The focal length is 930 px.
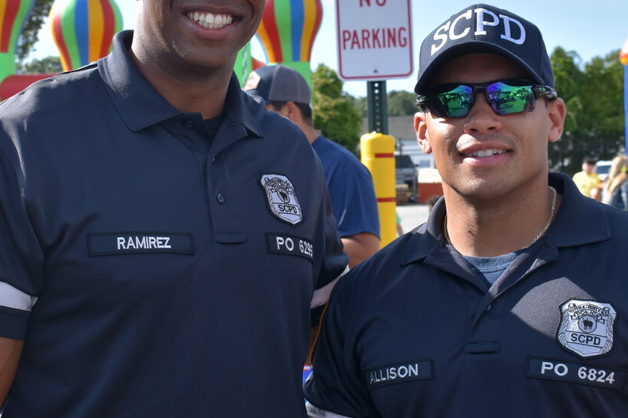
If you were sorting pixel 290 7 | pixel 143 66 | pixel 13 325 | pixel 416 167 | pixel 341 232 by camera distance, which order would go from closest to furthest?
pixel 13 325, pixel 143 66, pixel 341 232, pixel 290 7, pixel 416 167

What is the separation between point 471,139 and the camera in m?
2.02

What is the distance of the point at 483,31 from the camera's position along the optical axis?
2.01m

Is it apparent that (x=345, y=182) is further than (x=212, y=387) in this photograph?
Yes

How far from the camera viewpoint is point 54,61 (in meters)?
66.1

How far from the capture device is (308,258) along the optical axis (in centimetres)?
209

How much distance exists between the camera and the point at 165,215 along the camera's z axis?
1.86 m

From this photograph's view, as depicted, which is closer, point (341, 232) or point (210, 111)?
point (210, 111)

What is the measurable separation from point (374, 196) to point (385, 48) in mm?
1398

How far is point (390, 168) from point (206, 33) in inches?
140

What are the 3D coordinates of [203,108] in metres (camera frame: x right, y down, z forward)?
(-0.25, -0.23, 2.08)

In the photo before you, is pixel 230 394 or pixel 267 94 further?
pixel 267 94

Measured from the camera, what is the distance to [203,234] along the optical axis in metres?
1.87

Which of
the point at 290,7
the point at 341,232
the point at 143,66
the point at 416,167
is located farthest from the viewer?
the point at 416,167

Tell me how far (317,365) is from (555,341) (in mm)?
575

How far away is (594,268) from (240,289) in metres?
0.72

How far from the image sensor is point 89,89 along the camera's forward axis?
198 cm

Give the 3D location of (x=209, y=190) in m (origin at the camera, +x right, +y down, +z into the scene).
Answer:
(-0.22, -0.04, 1.92)

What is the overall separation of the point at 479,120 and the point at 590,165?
43.7 ft

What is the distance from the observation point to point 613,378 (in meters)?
1.82

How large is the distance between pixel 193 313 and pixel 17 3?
45.7ft

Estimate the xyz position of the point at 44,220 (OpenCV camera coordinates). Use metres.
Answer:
(-0.52, 0.02, 1.78)

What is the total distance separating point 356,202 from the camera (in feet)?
14.6
